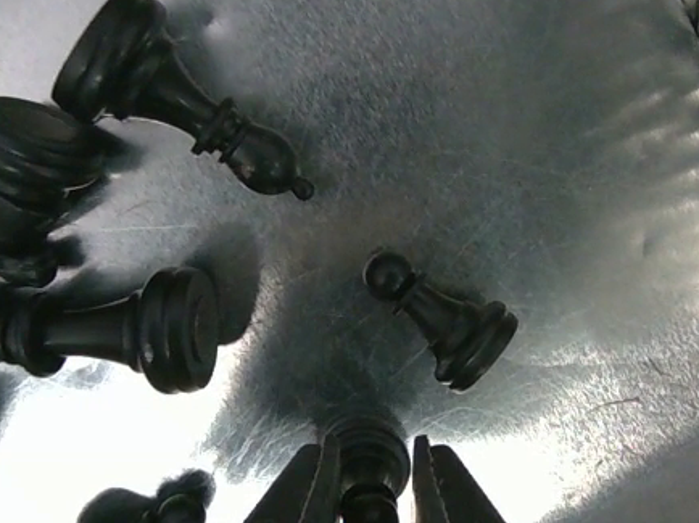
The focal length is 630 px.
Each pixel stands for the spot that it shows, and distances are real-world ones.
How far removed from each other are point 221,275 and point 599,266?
6.3 cm

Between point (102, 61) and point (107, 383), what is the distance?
5.4 centimetres

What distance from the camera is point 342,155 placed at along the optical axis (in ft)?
0.329

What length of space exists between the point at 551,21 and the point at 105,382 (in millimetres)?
93

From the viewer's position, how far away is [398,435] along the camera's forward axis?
0.109 meters

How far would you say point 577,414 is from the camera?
0.358 feet

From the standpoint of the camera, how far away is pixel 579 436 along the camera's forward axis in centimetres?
11.0

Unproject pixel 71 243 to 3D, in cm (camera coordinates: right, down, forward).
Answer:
(-4.4, -0.3, 10.2)

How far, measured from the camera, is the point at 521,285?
4.13 inches

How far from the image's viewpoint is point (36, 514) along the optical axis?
0.111 m

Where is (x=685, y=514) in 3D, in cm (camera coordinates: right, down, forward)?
(6.2, 4.7, 11.3)

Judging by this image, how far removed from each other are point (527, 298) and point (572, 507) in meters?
0.040

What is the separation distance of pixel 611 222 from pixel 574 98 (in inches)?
0.84

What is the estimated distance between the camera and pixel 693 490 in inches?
4.43

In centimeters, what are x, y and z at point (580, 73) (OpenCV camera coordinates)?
(3.7, -3.0, 9.9)

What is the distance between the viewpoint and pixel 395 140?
100 millimetres

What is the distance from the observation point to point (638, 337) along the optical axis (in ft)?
0.351
